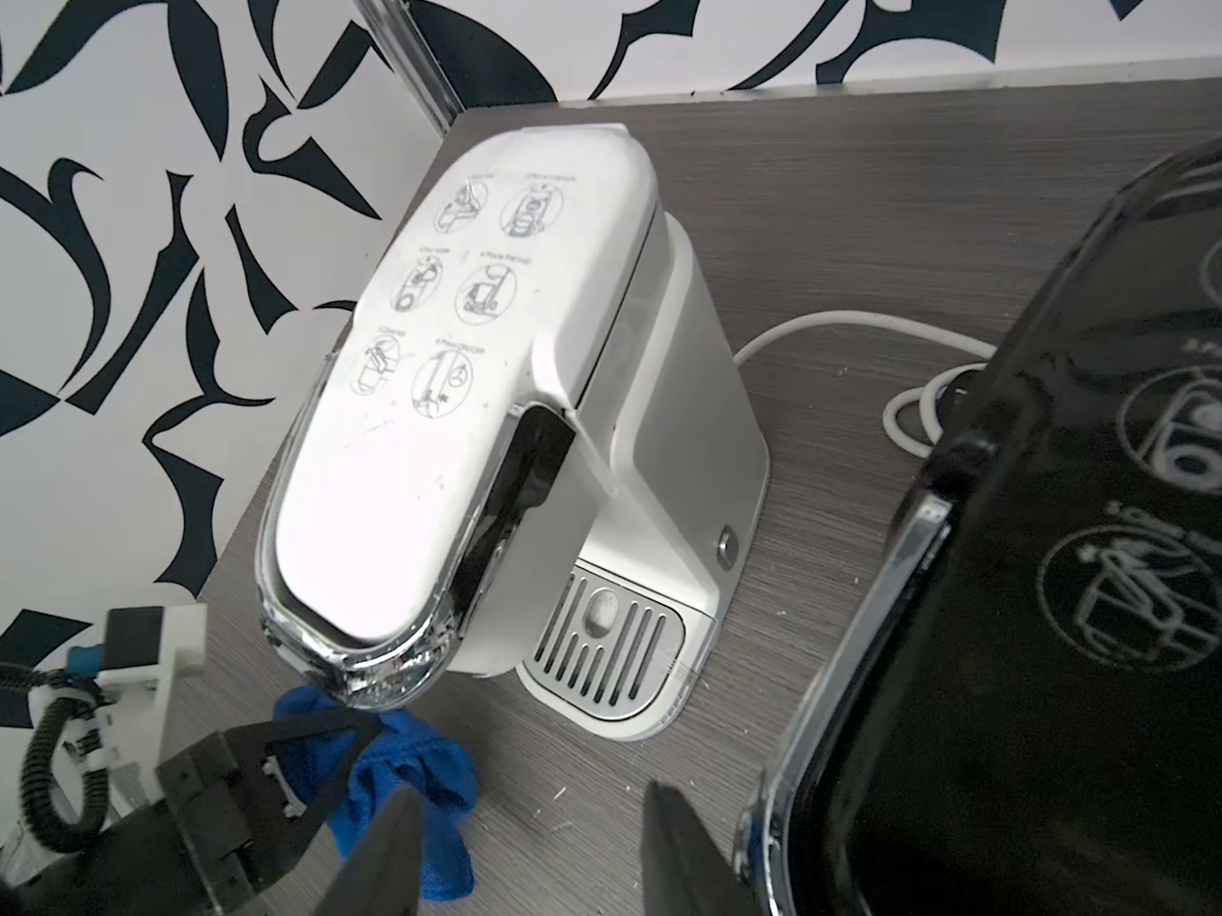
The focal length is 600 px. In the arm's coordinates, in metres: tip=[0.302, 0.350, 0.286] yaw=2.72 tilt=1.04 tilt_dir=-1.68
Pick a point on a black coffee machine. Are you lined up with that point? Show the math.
Black coffee machine: at (1098, 787)
Going straight down, the gripper lands at: (631, 816)
Offset right in the picture ≈ 0.077 m
Offset up in the picture ≈ 0.004 m
Picture right, in the arm's axes = (cos(yaw), sin(yaw)) = (cos(2.72), sin(2.72)) = (-0.912, 0.409)
Picture up, in the arm's axes = (-sin(yaw), cos(yaw)) = (-0.409, -0.912)
Move = offset right * picture right + offset up * picture up = 0.077 * (-0.912, 0.409) + 0.004 * (-0.409, -0.912) = (-0.072, 0.028) m
Target = tip + move = (0.302, 0.350) + (-0.072, 0.028) = (0.230, 0.378) m
Distance to move = sqrt((-0.072)^2 + 0.028^2) = 0.077 m
Lined up (within 0.02 m)? 0.077 >= 0.02, so no
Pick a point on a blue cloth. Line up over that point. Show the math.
Blue cloth: at (414, 758)
Going straight down, the gripper lands at: (631, 816)
Offset right in the picture ≈ -0.177 m
Offset up in the picture ≈ 0.026 m
Picture right, in the arm's axes = (cos(yaw), sin(yaw)) = (cos(2.72), sin(2.72)) = (-0.912, 0.409)
Picture up, in the arm's axes = (-sin(yaw), cos(yaw)) = (-0.409, -0.912)
Move = offset right * picture right + offset up * picture up = -0.177 * (-0.912, 0.409) + 0.026 * (-0.409, -0.912) = (0.151, -0.096) m
Target = tip + move = (0.302, 0.350) + (0.151, -0.096) = (0.453, 0.254) m
Distance to move = sqrt(0.151^2 + (-0.096)^2) = 0.179 m
Lined up before the move (within 0.02 m)? 0.179 >= 0.02, so no
